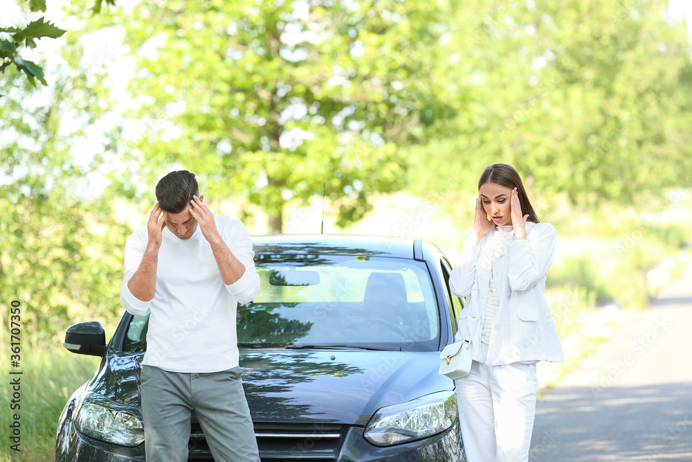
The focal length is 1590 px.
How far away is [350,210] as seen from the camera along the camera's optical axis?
27047 mm

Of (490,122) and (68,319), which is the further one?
(490,122)

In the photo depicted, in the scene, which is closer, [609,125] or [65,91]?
[65,91]

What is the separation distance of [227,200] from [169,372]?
64.7 ft

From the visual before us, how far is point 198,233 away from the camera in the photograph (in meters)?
6.75

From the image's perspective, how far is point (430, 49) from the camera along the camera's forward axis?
27984mm

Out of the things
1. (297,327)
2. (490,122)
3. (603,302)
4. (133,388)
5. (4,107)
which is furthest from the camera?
(490,122)

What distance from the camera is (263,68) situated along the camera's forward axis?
24.4m

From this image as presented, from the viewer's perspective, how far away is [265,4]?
76.0 feet

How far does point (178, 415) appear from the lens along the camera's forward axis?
6562 mm

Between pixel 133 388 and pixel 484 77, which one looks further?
pixel 484 77

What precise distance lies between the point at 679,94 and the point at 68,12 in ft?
143

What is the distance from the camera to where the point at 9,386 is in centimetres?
1383

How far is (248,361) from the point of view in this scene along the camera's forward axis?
26.9 feet

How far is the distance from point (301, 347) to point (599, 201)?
43.5m

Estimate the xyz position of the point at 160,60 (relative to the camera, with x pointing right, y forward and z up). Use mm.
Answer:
(-2779, 23797, 2546)

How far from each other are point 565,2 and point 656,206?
31.8 ft

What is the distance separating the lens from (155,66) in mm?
23875

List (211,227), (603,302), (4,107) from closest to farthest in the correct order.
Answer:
(211,227)
(4,107)
(603,302)

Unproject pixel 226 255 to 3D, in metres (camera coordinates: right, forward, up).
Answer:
(-0.48, 6.39, -0.10)

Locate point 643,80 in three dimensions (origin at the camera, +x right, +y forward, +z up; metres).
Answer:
(9.36, 49.97, 4.72)

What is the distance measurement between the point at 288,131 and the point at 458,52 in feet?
70.7

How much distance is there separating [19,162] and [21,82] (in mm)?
1141
